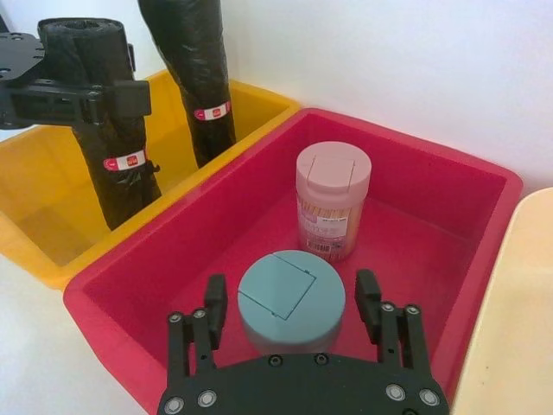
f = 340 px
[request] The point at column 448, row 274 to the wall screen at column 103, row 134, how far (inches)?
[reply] no wall screen in view
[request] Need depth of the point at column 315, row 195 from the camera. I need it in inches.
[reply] 8.6 inches
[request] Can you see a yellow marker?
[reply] no
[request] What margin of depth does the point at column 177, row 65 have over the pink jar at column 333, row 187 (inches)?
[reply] 1.9 inches
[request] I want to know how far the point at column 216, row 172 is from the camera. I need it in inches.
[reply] 9.6 inches
